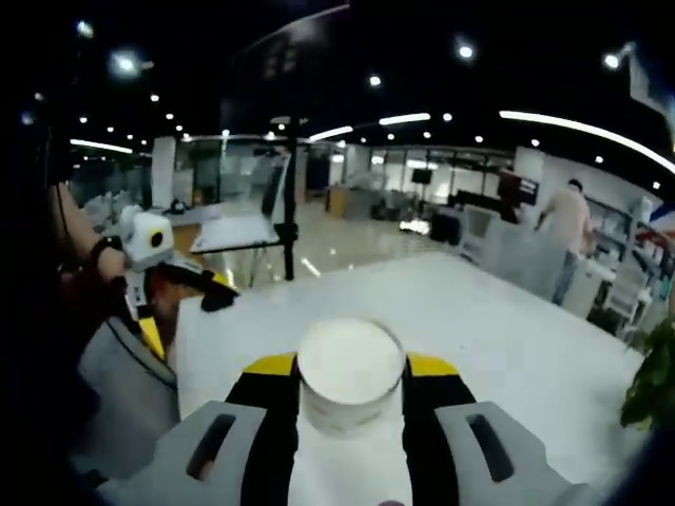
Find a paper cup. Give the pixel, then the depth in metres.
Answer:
(350, 385), 0.088 metres

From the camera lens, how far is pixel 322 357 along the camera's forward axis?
0.324 feet

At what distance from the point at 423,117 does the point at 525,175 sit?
99.29 inches

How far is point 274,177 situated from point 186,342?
0.557 m

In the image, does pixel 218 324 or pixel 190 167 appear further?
pixel 190 167

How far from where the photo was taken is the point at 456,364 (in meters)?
0.405

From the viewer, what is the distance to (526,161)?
3.329m

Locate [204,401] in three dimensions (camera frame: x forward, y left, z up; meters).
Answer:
(0.257, 0.243, -0.244)

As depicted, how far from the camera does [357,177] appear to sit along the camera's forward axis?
5417mm

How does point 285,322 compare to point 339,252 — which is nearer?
point 285,322

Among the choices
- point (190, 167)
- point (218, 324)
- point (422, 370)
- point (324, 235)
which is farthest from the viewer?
point (190, 167)

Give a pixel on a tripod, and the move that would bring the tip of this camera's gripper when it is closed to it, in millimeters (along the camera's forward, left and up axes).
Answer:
(287, 216), offset (644, 230, 197)

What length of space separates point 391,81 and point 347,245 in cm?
297.0

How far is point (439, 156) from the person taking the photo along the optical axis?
4.965 metres

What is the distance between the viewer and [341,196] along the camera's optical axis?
5268mm

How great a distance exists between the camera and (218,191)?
5.206 meters

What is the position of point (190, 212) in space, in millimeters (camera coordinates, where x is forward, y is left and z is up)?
(1740, 1532, 424)

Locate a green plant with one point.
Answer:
(649, 385)

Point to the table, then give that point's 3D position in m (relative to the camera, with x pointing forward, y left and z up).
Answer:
(475, 316), at (0.586, -0.384, -0.184)

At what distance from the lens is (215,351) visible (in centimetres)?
37.5

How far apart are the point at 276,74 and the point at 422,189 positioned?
530.7 cm
